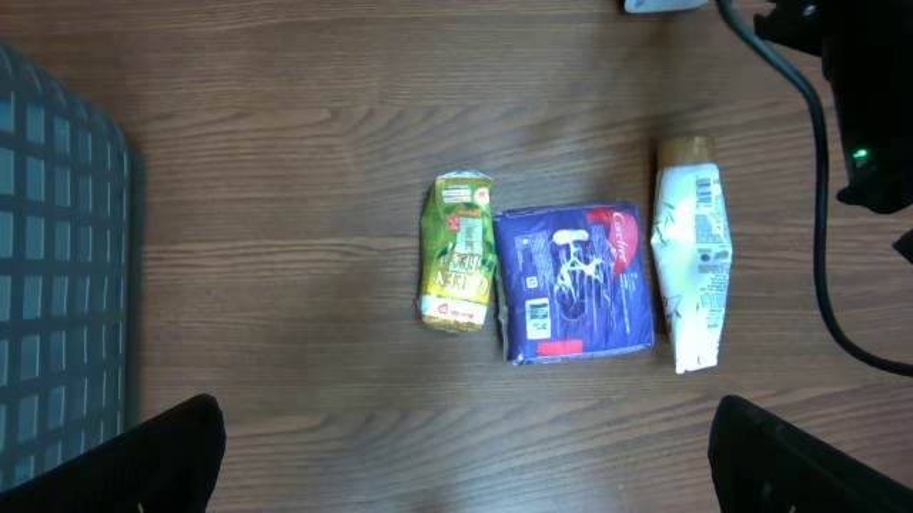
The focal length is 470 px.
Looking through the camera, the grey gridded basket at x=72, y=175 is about 313 millimeters away.
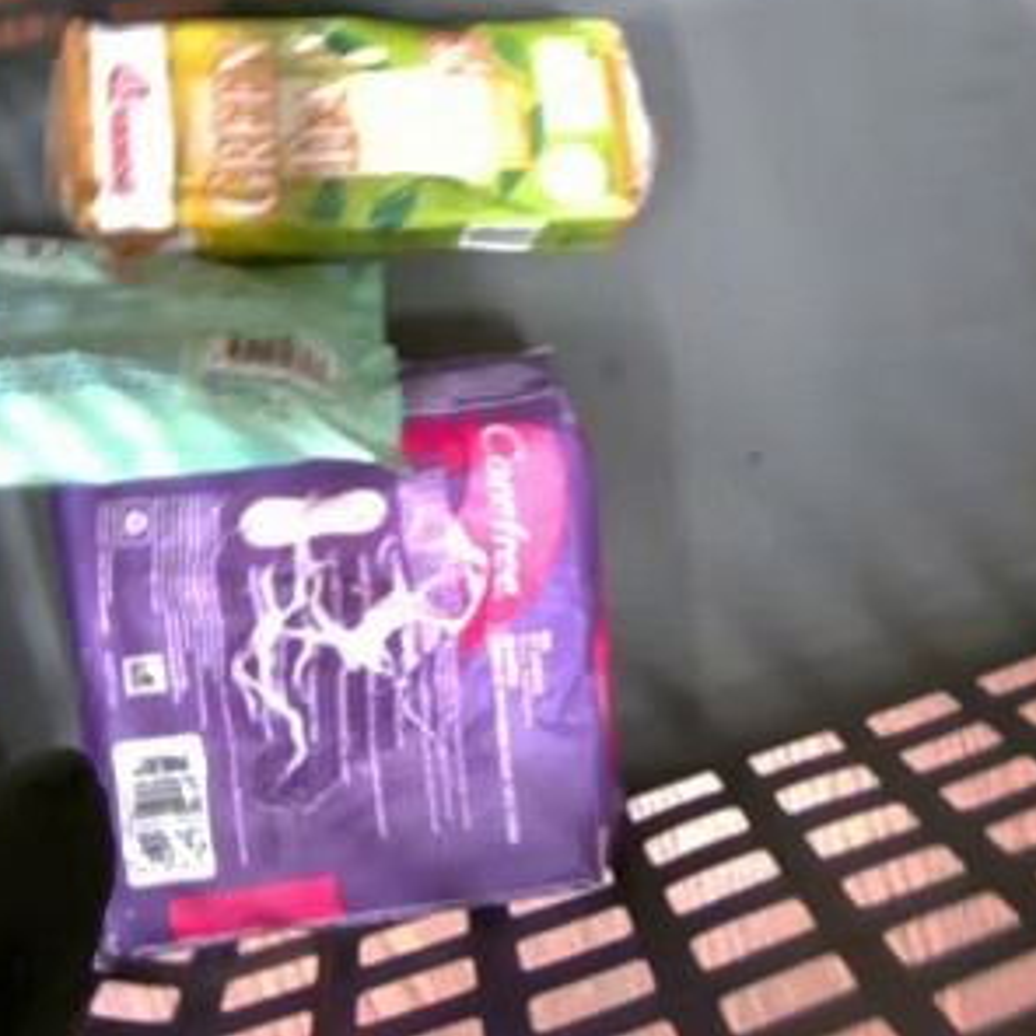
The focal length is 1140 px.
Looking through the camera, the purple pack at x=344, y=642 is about 251 millimeters away.
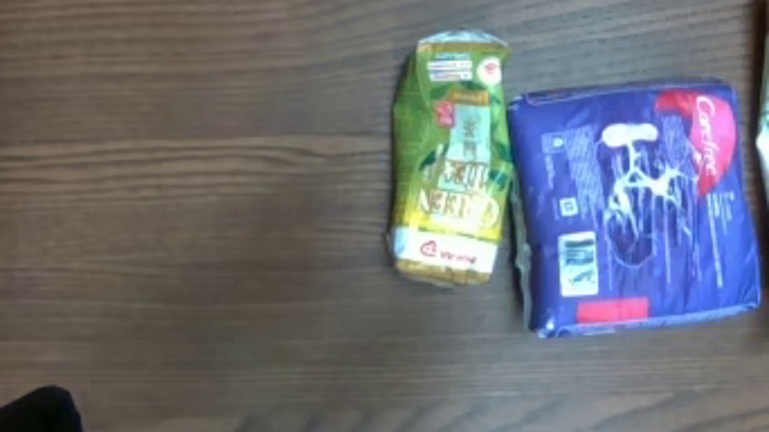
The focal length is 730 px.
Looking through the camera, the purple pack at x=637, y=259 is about 376 millimeters away.
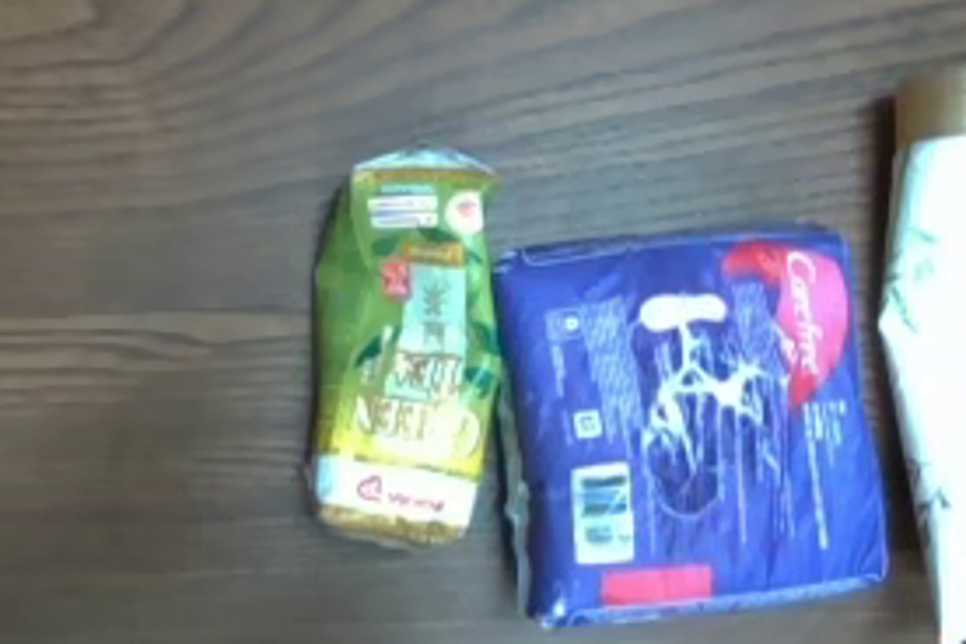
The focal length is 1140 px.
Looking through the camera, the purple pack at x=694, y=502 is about 377 millimeters away.
